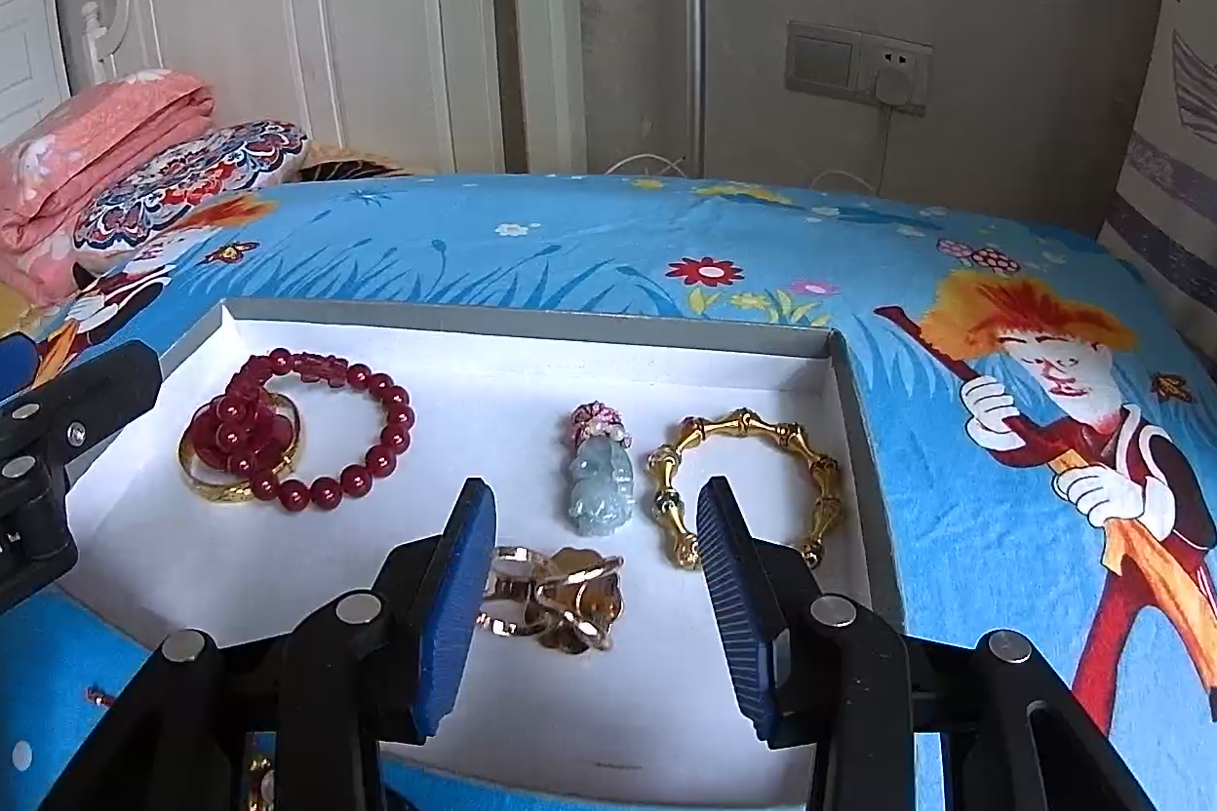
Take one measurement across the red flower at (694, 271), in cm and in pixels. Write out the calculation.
Physical size ≈ 4.1 cm
Edge pixels: (668, 271), (741, 271)
Size in the image = 741 − 668 = 73 px
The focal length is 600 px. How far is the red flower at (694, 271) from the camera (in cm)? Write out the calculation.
Distance from the camera = focal length × physical size / size in the image = 600 × 4.1 / 73 = 33.7 cm
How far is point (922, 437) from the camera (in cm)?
21.5
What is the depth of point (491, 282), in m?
0.324
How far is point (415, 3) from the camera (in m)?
0.724
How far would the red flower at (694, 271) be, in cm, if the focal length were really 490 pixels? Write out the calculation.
Distance from the camera = focal length × physical size / size in the image = 490 × 4.1 / 73 = 27.5 cm
